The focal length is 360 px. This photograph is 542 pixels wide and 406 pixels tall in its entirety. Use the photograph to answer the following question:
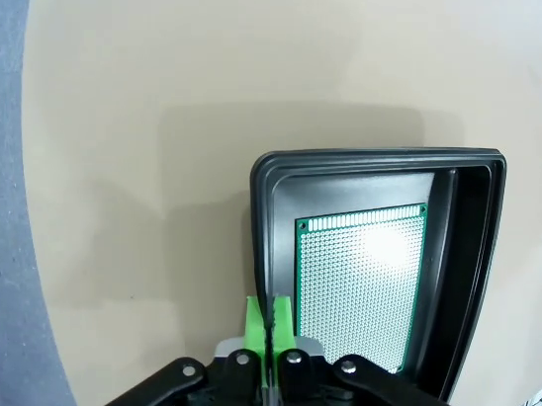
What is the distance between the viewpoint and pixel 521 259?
0.818 feet

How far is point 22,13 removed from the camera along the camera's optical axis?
733 mm

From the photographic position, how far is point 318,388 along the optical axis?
89 millimetres

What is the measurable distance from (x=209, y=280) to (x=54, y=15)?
14.0cm

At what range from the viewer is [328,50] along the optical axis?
0.517 ft

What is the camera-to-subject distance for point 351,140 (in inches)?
6.75

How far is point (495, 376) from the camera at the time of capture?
0.287m

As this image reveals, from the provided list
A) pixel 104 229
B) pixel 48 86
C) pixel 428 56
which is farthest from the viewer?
pixel 428 56

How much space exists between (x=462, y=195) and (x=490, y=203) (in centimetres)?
1.6

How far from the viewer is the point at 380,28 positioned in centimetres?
16.3

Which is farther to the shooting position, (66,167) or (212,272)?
(212,272)

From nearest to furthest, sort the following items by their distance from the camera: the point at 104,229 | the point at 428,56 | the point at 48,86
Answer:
1. the point at 48,86
2. the point at 104,229
3. the point at 428,56

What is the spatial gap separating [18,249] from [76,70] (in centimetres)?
104.7

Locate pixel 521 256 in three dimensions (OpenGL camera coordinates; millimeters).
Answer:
(213, -44, -249)

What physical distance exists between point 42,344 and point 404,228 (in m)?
1.258

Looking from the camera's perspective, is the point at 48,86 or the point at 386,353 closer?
the point at 48,86

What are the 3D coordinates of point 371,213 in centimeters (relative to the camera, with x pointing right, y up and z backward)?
(4.4, -0.5, -15.4)

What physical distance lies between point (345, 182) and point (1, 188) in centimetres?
107.2

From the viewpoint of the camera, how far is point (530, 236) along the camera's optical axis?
0.247 m

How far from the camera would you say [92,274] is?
0.479 ft

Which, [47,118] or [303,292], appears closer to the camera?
[47,118]

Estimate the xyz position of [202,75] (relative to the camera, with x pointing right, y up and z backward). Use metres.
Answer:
(-0.029, 0.054, -0.143)

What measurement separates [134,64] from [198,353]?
142mm
